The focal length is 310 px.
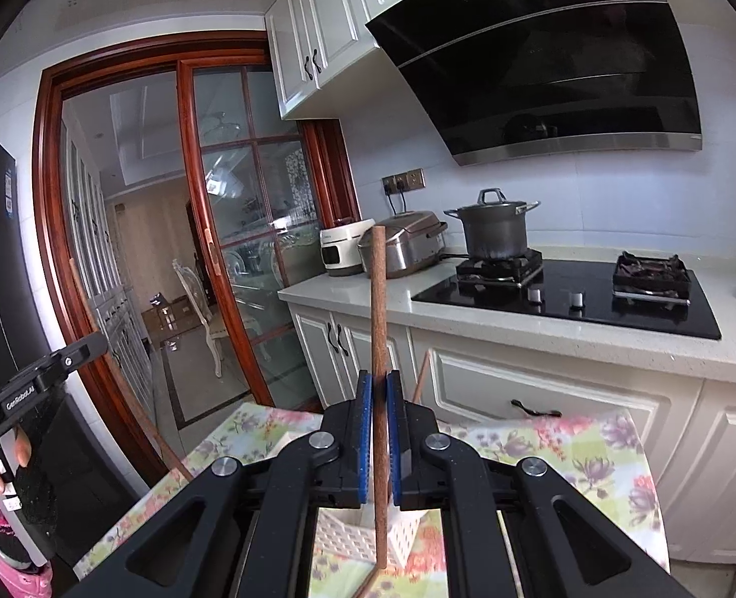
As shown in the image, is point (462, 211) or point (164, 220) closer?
point (462, 211)

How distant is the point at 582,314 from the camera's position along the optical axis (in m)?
0.523

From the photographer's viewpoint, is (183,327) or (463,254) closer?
(463,254)

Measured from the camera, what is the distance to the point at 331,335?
1194 millimetres

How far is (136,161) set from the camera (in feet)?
10.711

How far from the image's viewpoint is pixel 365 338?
1.024 metres

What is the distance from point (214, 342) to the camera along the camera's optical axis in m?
2.500

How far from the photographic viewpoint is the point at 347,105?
134.1cm

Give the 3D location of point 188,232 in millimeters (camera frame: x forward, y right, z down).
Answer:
(5111, -3448, -1290)

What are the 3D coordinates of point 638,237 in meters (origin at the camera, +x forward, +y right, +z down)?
(0.704, 0.878, -0.208)

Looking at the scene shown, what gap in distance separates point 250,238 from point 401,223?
31.36 inches

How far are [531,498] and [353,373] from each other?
3.801 ft

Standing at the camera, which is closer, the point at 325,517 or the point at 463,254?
the point at 325,517

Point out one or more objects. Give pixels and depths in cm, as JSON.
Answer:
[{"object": "flowery desk", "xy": [601, 455], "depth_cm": 30.9}, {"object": "white basket", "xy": [345, 533], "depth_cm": 24.6}]

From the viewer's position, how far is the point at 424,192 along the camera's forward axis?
1.328 m

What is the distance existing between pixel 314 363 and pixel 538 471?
1442 millimetres

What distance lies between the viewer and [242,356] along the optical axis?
1.429 metres

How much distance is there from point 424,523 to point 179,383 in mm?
3027
